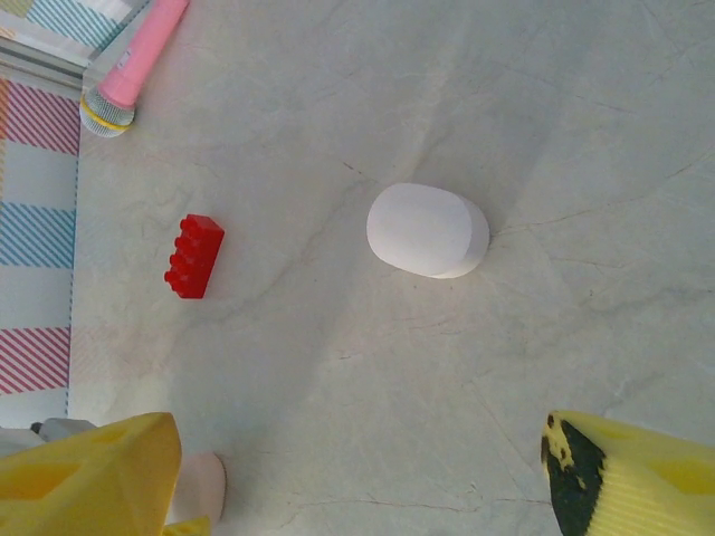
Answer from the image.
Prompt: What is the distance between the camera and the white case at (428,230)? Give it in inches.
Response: 7.8 inches

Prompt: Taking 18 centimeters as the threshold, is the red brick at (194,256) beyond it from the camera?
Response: Yes

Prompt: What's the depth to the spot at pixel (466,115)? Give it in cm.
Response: 21.7 centimeters

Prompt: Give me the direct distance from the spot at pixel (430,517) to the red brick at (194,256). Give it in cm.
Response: 25.2 centimeters

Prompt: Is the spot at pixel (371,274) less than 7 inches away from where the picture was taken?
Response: No

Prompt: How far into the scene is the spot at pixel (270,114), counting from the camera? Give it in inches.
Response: 12.7 inches

